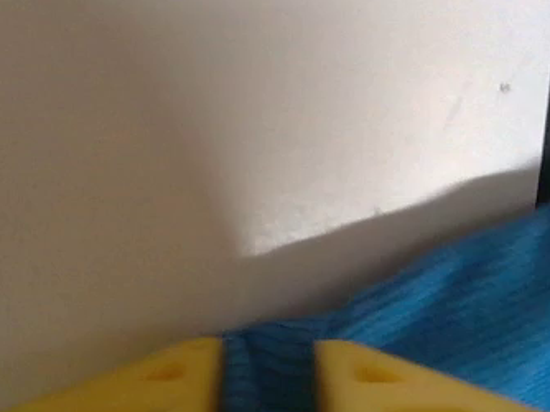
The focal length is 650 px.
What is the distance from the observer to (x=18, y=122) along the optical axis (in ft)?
0.252

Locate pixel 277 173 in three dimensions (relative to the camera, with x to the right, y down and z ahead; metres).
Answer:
(0.000, -0.005, 0.095)

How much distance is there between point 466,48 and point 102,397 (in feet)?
0.239

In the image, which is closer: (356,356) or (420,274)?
(356,356)

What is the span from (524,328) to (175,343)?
5.7cm

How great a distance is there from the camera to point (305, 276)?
0.105 meters

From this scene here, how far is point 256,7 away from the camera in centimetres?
8.4

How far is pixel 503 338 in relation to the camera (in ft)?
0.358

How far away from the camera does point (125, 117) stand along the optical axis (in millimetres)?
82

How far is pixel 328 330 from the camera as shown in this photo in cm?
10.3

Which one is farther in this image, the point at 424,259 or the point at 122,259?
the point at 424,259

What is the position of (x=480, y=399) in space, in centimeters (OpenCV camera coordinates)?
(2.3, 2.1, 7.6)

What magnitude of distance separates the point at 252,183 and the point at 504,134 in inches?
1.86

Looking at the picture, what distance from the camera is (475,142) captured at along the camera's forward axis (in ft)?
0.360

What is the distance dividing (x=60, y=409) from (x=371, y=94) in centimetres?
5.9

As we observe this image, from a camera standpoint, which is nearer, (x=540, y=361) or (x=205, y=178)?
(x=205, y=178)

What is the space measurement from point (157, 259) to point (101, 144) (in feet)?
0.062

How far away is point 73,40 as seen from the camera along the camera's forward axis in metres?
0.076

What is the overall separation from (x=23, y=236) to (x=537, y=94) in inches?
3.37

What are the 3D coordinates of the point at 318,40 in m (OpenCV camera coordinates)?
(0.006, -0.023, 0.090)

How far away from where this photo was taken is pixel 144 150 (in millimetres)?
85
